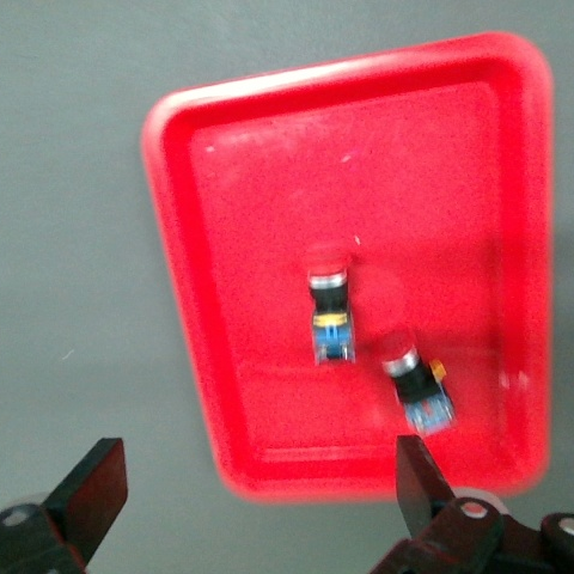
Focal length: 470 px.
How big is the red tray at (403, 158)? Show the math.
Real size ≈ 33.9 cm
Edges: (344, 60), (364, 498)
Size in the image = √((364 − 344)² + (498 − 60)²) = 438 px
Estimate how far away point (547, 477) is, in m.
0.384
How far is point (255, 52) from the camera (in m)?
0.320
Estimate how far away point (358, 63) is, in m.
0.304
